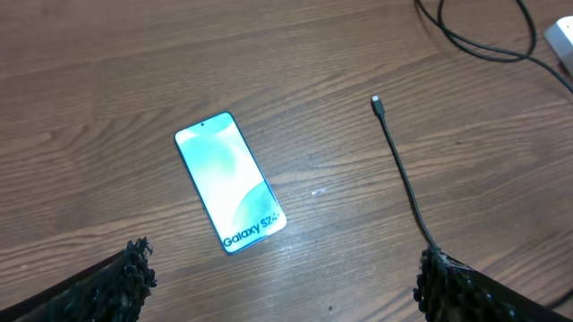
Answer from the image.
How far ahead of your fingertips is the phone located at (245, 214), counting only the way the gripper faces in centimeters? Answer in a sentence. Measured along the approach axis, the fingertips are short of the phone located at (245, 214) by 19.4 cm.
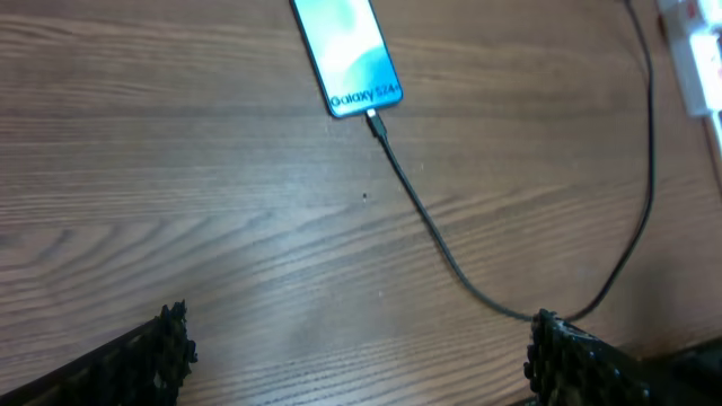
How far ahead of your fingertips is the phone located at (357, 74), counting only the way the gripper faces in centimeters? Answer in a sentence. Measured along the approach axis, the fingertips are short of the phone located at (357, 74) by 28.4 cm.
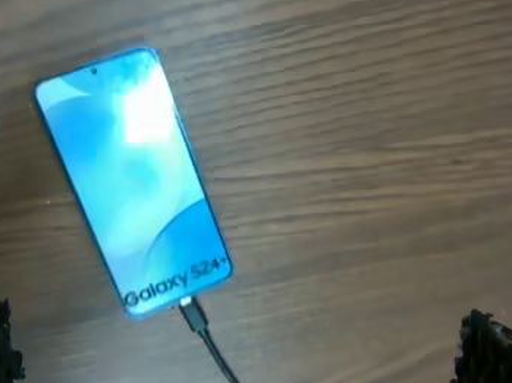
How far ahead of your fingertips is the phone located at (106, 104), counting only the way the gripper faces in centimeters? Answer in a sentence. Measured along the approach axis, the fingertips are short of the phone located at (106, 104) by 19.9 cm.
